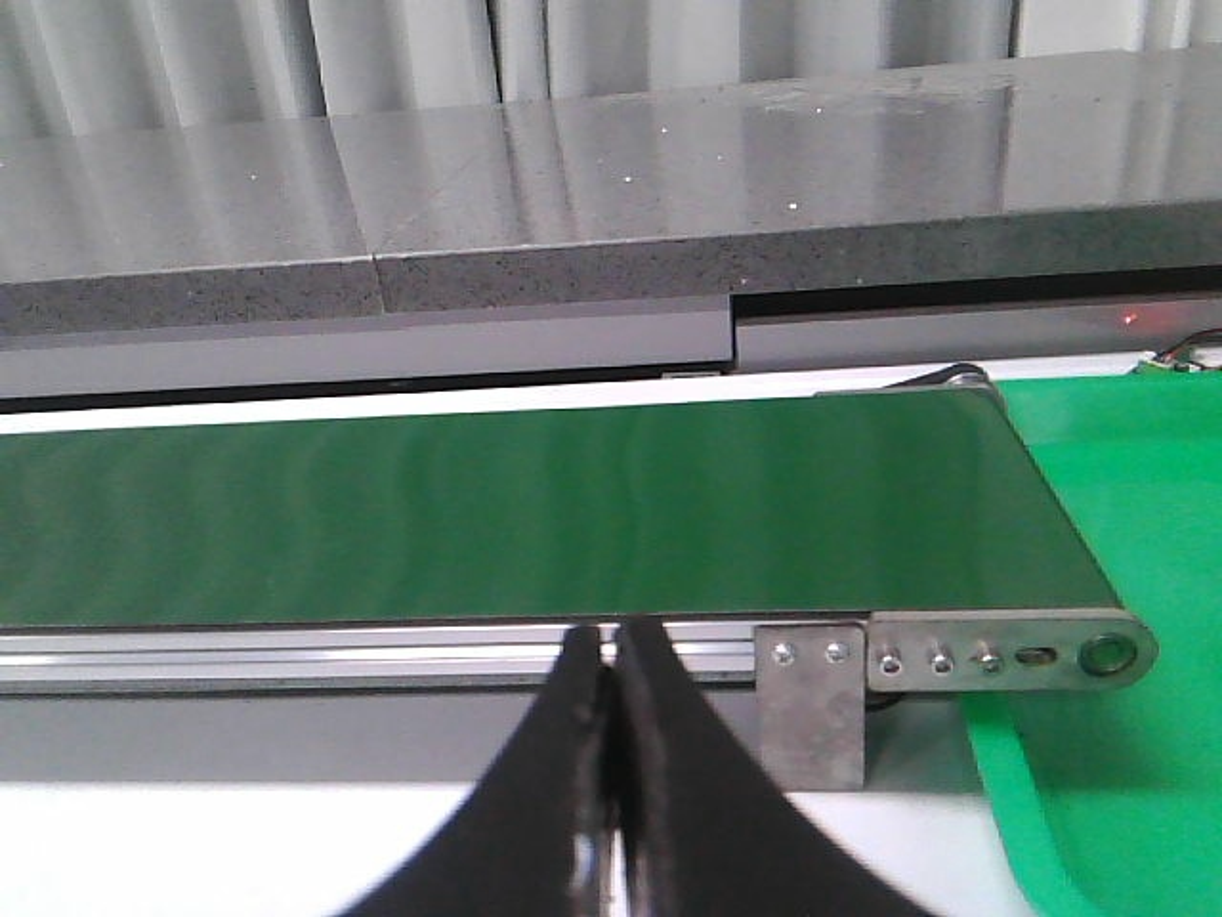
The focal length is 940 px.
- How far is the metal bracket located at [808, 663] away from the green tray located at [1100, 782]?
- 0.106 meters
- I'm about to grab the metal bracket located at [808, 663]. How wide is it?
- 0.033 meters
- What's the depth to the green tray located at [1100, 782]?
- 0.307 meters
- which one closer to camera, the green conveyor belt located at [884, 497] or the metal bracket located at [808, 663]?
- The metal bracket
